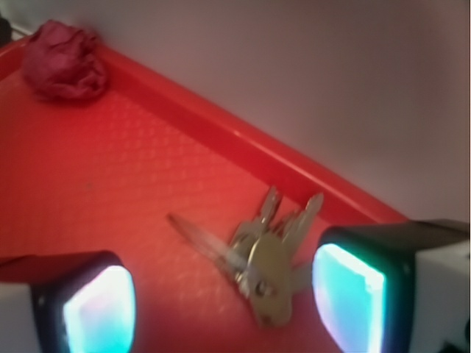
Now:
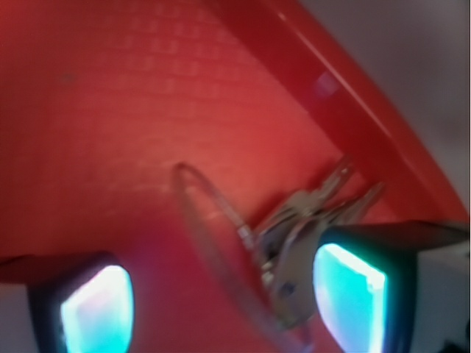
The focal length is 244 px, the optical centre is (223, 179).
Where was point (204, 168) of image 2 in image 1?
[183, 224]
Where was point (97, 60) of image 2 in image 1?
[106, 171]
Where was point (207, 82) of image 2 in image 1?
[177, 170]
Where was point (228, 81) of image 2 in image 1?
[190, 166]
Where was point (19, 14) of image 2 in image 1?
[50, 150]
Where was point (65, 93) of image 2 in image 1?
[88, 195]
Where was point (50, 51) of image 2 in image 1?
[75, 171]
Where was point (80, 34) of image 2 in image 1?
[93, 157]
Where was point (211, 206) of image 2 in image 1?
[192, 249]
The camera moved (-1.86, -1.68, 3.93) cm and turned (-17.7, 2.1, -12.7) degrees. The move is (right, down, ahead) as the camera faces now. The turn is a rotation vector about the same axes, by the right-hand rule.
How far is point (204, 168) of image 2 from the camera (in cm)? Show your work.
Same point in image 1: (183, 224)
Lens distortion: small
Without the rotation = (183, 224) rotated by (17.7, -2.1, 12.7) degrees = (173, 138)
Parallax in x = 173 - 204 = -31 px
Pixels from centre = 173 - 223 = -50 px
Depth = (focal length × move right - pixels from centre × move ahead) / parallax = (244 × (-1.86) - (-50) × 3.93) / (-31) = (-453.84 - (-196.5)) / (-31) = -257.34 / (-31) = 8.3 cm
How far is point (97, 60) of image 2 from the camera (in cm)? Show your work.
Same point in image 1: (106, 171)
Lens distortion: too large to triangulate
Depth by eye ≈ 8.2 cm
